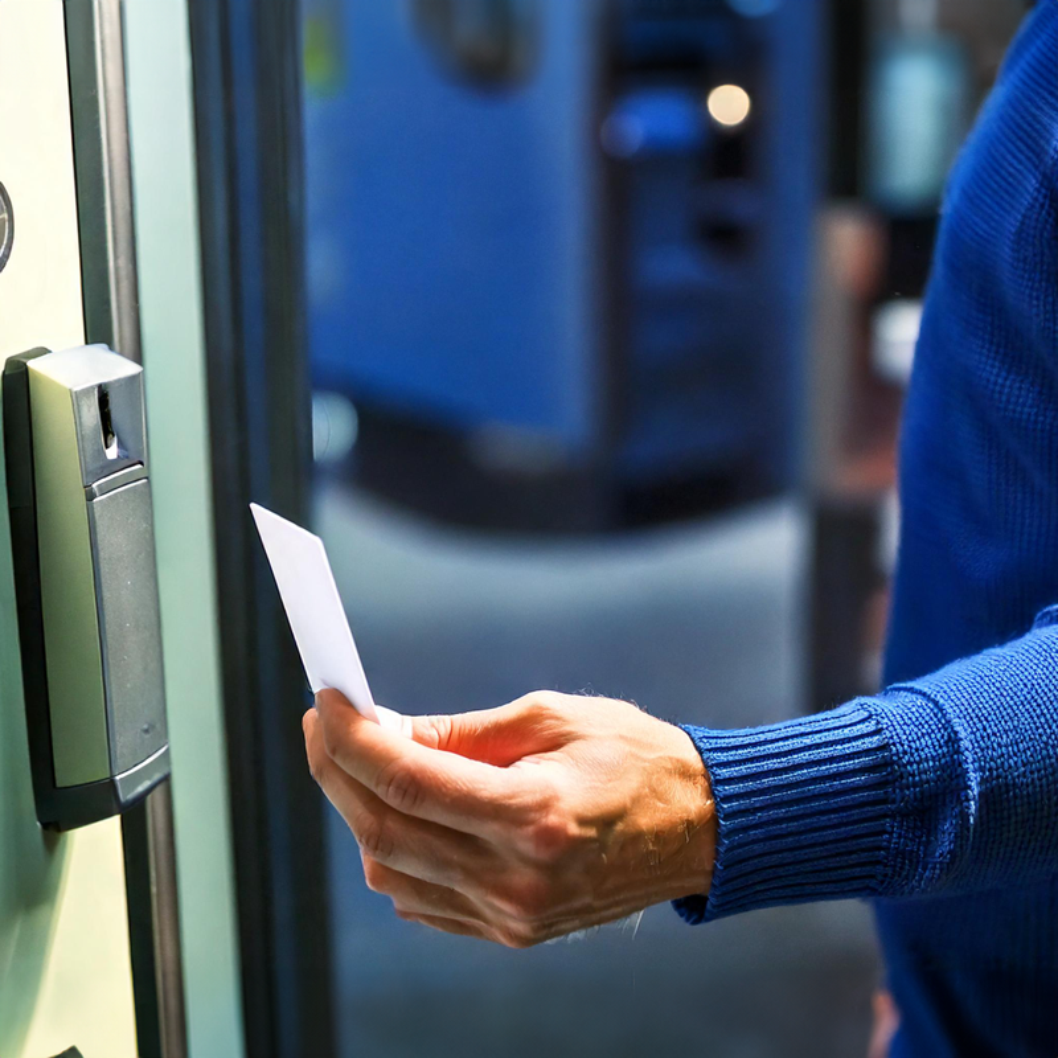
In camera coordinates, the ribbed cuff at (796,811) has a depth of 742 millimeters.
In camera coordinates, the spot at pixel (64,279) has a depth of 767 millimeters.
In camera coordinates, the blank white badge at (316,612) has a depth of 679 millimeters.
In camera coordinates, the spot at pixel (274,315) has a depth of 923 millimeters.
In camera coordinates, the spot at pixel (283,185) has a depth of 912 millimeters.
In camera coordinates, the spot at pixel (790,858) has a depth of 741 millimeters.
